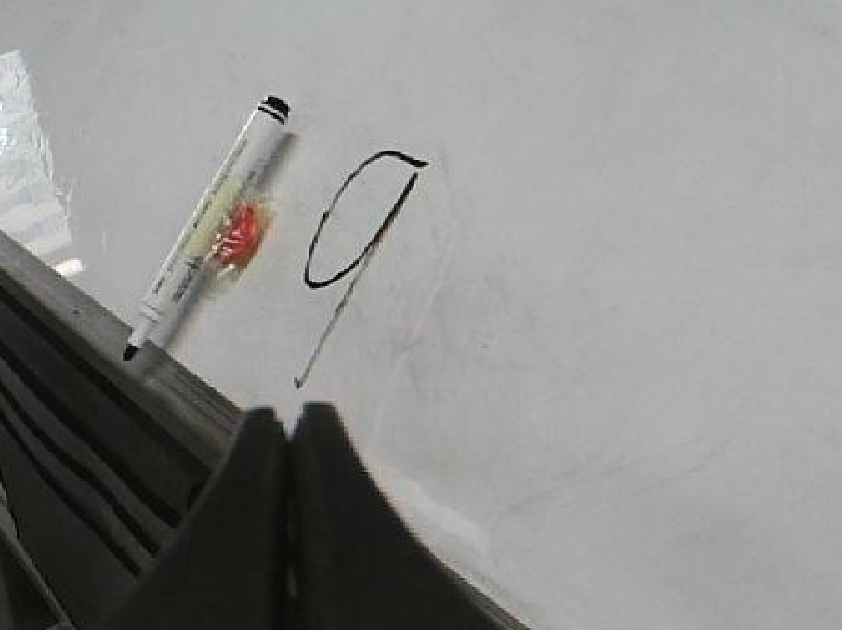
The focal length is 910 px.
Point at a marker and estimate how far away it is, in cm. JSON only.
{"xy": [255, 145], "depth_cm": 42.8}
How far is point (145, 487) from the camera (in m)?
0.546
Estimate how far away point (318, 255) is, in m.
0.390
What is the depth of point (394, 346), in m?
0.342
